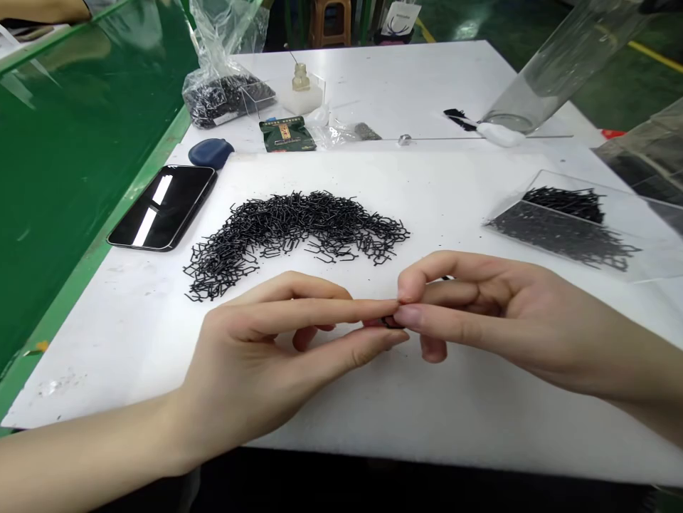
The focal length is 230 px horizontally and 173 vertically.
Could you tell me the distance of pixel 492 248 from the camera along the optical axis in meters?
0.240

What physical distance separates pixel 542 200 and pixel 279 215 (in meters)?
0.225

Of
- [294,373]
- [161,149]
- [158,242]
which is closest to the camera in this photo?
[294,373]

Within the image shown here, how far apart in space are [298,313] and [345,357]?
0.115 feet

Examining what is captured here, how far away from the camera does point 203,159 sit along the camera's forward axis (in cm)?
28.0

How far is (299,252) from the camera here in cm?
21.3

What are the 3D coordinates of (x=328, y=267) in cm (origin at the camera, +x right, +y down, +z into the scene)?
(-1.4, 1.4, 20.8)

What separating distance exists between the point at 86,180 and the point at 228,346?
1.897m

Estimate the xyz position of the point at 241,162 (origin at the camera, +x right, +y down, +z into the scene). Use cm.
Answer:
(-13.3, -16.4, 28.2)

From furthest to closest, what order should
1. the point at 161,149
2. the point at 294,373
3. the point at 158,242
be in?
the point at 161,149
the point at 158,242
the point at 294,373

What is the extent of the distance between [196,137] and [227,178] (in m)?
0.182

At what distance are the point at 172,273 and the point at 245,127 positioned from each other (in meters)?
0.344

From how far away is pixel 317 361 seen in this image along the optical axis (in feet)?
0.344

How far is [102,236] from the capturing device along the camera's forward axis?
22.7cm

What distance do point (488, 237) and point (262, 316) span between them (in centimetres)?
23.5

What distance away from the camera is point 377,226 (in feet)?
0.775

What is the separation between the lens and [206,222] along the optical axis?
221 millimetres

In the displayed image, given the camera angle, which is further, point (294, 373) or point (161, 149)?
point (161, 149)

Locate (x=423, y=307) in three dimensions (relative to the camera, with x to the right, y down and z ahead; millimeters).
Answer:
(40, 34, 124)

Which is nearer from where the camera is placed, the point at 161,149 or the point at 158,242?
the point at 158,242

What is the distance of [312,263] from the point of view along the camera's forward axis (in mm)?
208

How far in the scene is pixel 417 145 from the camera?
0.356 meters
